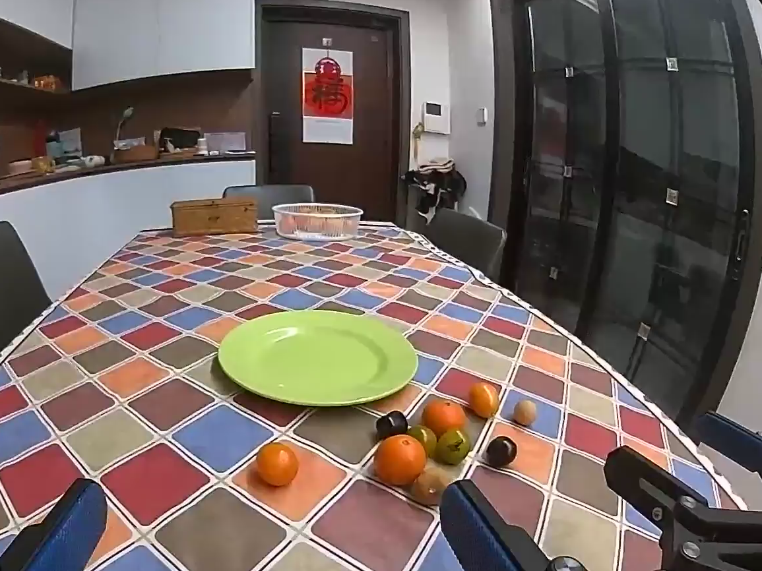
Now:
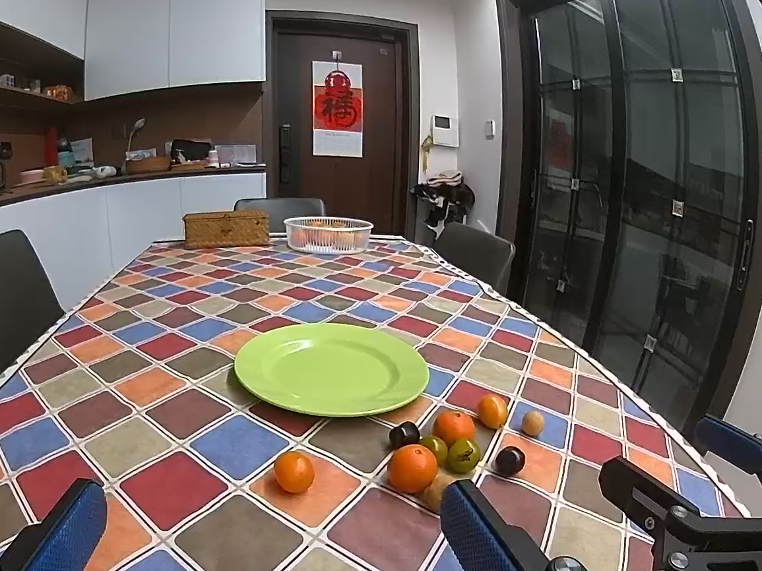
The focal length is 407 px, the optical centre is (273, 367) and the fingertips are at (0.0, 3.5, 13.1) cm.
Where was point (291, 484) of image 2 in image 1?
[274, 477]
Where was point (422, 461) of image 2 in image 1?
[410, 451]
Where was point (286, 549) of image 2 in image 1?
[269, 544]
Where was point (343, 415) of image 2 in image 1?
[329, 404]
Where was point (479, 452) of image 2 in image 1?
[470, 442]
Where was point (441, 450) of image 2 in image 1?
[429, 440]
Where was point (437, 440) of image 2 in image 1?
[425, 430]
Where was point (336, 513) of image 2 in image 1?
[321, 506]
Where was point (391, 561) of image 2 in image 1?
[378, 556]
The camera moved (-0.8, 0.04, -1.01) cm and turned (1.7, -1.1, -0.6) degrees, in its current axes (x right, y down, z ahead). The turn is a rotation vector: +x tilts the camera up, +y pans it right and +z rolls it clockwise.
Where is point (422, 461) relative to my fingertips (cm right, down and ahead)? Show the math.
In image 1: (410, 451)
Lens distortion: small
With the camera's turn undone = (410, 451) rotated by (-1.7, 1.1, 0.6) degrees = (419, 466)
Disparity in y = 466 - 461 = 5 px, too small to triangulate
Depth by eye ≈ 29.0 cm
Right of the camera ≈ 11.4 cm
Down from the camera ≈ 7.2 cm
Offset = (right, down, depth) - fingertips = (11.4, 7.2, 29.0) - (0.0, 3.5, 13.1) = (11.4, 3.7, 15.9) cm
If I closed now, would that point be between the fingertips? no
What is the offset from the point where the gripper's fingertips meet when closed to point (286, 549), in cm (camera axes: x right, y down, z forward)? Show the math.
In image 1: (269, 544)
Lens distortion: too large to triangulate
Depth by eye ≈ 25.7 cm
Right of the camera ≈ 0.9 cm
Down from the camera ≈ 12.4 cm
Offset = (right, down, depth) - fingertips = (0.9, 12.4, 25.7) - (0.0, 3.5, 13.1) = (0.9, 8.9, 12.6) cm
If I closed now, would that point be between the fingertips? no
